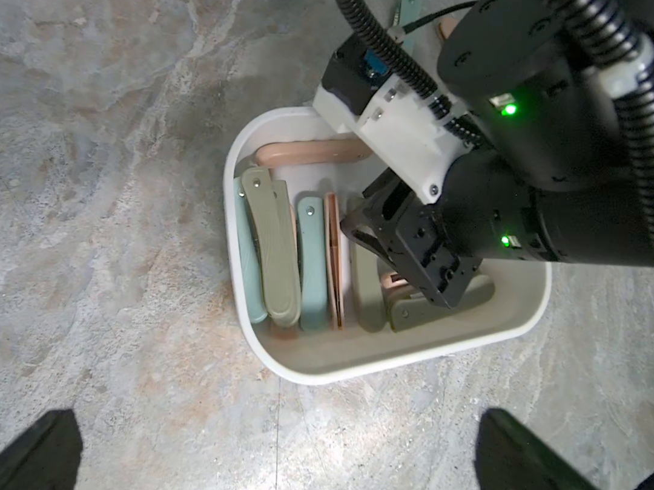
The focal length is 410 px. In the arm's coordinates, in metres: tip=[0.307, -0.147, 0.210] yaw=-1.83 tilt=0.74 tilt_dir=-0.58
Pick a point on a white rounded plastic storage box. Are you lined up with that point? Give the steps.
White rounded plastic storage box: at (330, 355)
Spot straight below the gripper: (192, 342)
Gap right in the image: about 0.089 m
Gap up in the image: about -0.007 m
Image right, in the arm's axes = (cos(yaw), sin(yaw)) = (cos(-1.83), sin(-1.83)) = (-0.256, -0.967)
Image up, in the arm's axes = (-sin(yaw), cos(yaw)) = (0.967, -0.256)
Move = gap right * image right + gap up * image up = 0.089 * (-0.256, -0.967) + (-0.007) * (0.967, -0.256) = (-0.030, -0.084) m
Goal = tip + move = (0.307, -0.147) + (-0.030, -0.084) = (0.277, -0.231) m
Length of the move = sqrt((-0.030)^2 + (-0.084)^2) = 0.089 m
Lined up (within 0.02 m)? 0.089 >= 0.02, so no
